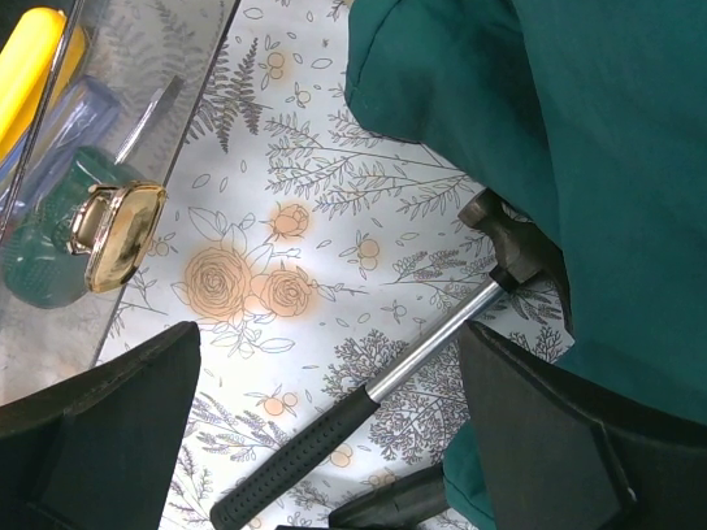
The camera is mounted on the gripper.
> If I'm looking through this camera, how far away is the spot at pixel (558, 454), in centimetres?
8.5 centimetres.
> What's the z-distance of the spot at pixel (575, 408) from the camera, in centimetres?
8.4 centimetres.
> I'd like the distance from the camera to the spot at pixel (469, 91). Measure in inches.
7.8 inches.
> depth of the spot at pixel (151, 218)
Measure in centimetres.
16.7 centimetres.
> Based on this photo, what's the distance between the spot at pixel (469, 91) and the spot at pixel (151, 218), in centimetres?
12.7 centimetres.
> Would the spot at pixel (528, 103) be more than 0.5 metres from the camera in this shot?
No.
